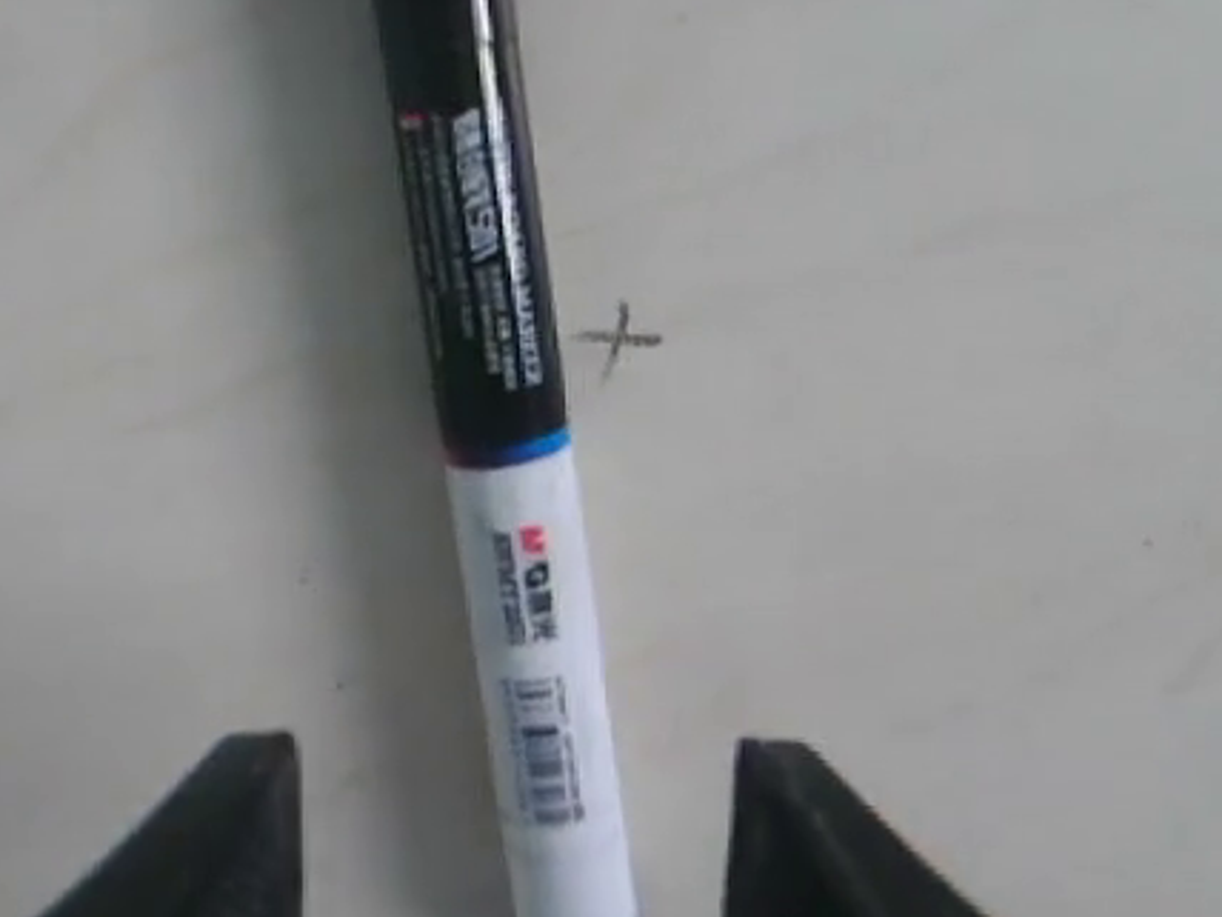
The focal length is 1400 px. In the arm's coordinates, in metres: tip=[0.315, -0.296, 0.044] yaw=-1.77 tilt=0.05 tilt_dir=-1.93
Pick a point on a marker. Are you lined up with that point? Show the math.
Marker: at (509, 504)
Going straight down, the gripper lands at: (512, 619)
Gap right in the image ≈ 0.000 m
Gap up in the image ≈ 0.013 m
Image right, in the arm's axes = (cos(yaw), sin(yaw)) = (cos(-1.77), sin(-1.77)) = (-0.198, -0.980)
Image up, in the arm's axes = (-sin(yaw), cos(yaw)) = (0.980, -0.198)
Move = gap right × image right + gap up × image up = 0.000 × (-0.198, -0.980) + 0.013 × (0.980, -0.198) = (0.013, -0.003) m
Goal = tip + move = (0.315, -0.296) + (0.013, -0.003) = (0.328, -0.299) m
Length of the move = √(0.013² + (-0.003)²) = 0.013 m
Lined up (within 0.02 m)? 0.013 < 0.02, so yes
